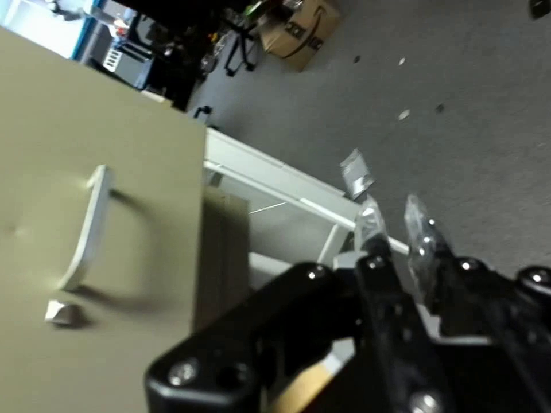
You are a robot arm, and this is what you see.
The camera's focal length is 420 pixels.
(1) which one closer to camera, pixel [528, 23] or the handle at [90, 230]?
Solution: handle at [90, 230]
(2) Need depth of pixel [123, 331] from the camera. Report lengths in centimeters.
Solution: 28.7
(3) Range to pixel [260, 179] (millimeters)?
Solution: 1410
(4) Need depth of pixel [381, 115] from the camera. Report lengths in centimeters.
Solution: 193.8
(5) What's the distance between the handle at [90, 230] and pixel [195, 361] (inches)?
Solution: 8.5
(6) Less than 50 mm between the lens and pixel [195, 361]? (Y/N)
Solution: N.
